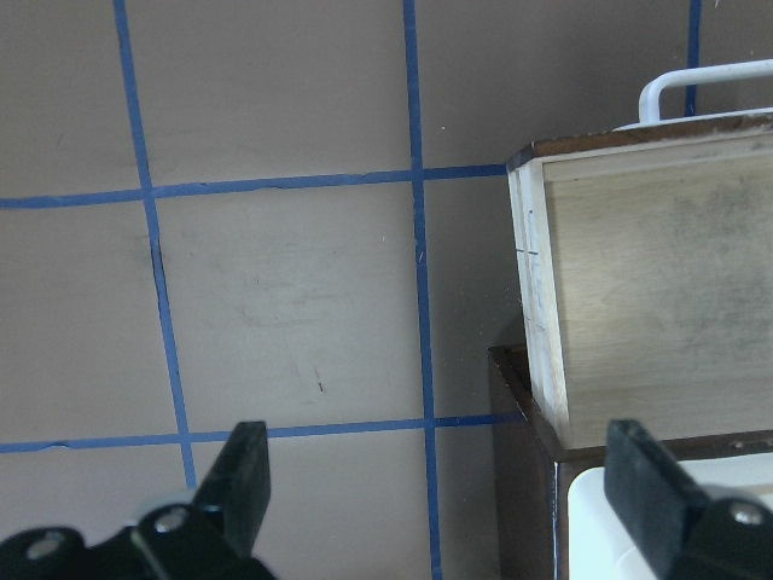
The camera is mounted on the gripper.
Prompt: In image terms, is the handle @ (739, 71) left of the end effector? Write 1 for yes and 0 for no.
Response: 0

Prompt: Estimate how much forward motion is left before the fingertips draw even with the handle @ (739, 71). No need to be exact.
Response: roughly 23 cm

